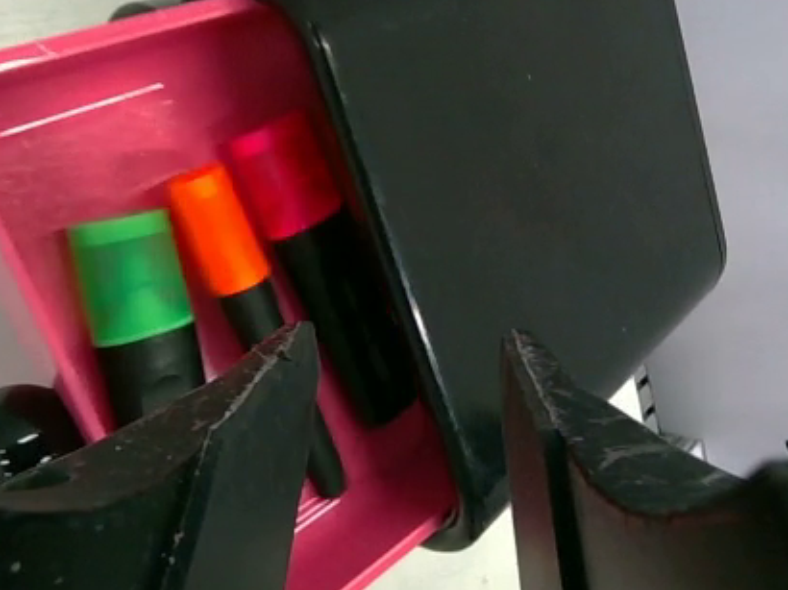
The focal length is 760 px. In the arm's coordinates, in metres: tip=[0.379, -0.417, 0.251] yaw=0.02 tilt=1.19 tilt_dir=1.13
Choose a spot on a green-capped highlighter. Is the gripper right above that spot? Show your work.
Green-capped highlighter: at (125, 256)
Where the gripper would land: (194, 340)
Error right in the picture ≈ -0.020 m
Error up in the picture ≈ 0.021 m
Picture right, in the arm's axes = (cos(yaw), sin(yaw)) = (cos(0.02), sin(0.02)) = (1.000, 0.020)
Picture up, in the arm's axes = (-sin(yaw), cos(yaw)) = (-0.020, 1.000)
Move = error right × picture right + error up × picture up = -0.020 × (1.000, 0.020) + 0.021 × (-0.020, 1.000) = (-0.020, 0.021) m
Target = tip + move = (0.379, -0.417) + (-0.020, 0.021) = (0.359, -0.396) m
Distance to move = √((-0.020)² + 0.021²) = 0.029 m
Lined up (within 0.02 m)? 0.029 ≥ 0.02, so no
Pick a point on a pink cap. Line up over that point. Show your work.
Pink cap: at (283, 173)
Where the gripper would land: (194, 340)
Error right in the picture ≈ 0.027 m
Error up in the picture ≈ 0.050 m
Picture right, in the arm's axes = (cos(yaw), sin(yaw)) = (cos(0.02), sin(0.02)) = (1.000, 0.020)
Picture up, in the arm's axes = (-sin(yaw), cos(yaw)) = (-0.020, 1.000)
Move = error right × picture right + error up × picture up = 0.027 × (1.000, 0.020) + 0.050 × (-0.020, 1.000) = (0.026, 0.051) m
Target = tip + move = (0.379, -0.417) + (0.026, 0.051) = (0.405, -0.366) m
Distance to move = √(0.026² + 0.051²) = 0.057 m
Already lined up (within 0.02 m)? 0.057 ≥ 0.02, so no
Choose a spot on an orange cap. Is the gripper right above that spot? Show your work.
Orange cap: at (223, 243)
Where the gripper would land: (194, 340)
Error right in the picture ≈ 0.010 m
Error up in the picture ≈ 0.028 m
Picture right, in the arm's axes = (cos(yaw), sin(yaw)) = (cos(0.02), sin(0.02)) = (1.000, 0.020)
Picture up, in the arm's axes = (-sin(yaw), cos(yaw)) = (-0.020, 1.000)
Move = error right × picture right + error up × picture up = 0.010 × (1.000, 0.020) + 0.028 × (-0.020, 1.000) = (0.009, 0.028) m
Target = tip + move = (0.379, -0.417) + (0.009, 0.028) = (0.388, -0.389) m
Distance to move = √(0.009² + 0.028²) = 0.029 m
Lined up (within 0.02 m)? 0.029 ≥ 0.02, so no
